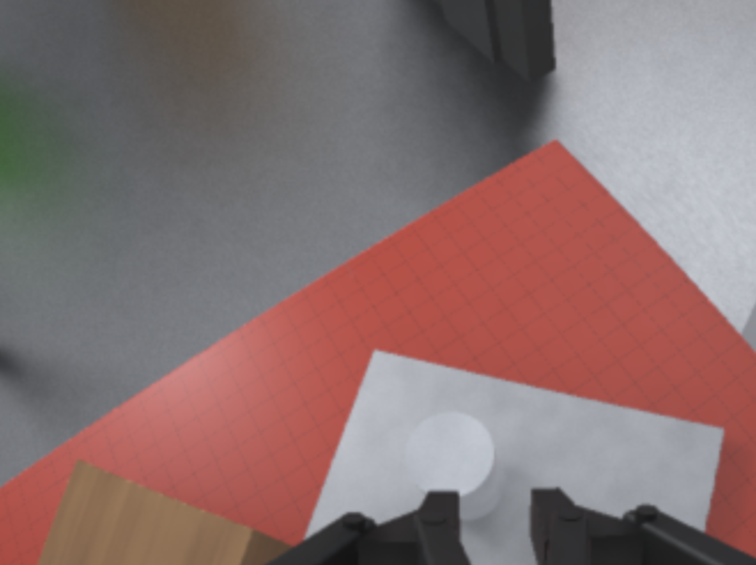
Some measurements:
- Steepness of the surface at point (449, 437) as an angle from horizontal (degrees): 0
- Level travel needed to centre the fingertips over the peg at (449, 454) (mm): 42
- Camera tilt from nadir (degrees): 34
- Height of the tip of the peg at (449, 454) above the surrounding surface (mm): 42
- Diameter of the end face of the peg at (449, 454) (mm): 30
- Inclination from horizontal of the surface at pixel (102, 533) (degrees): 0
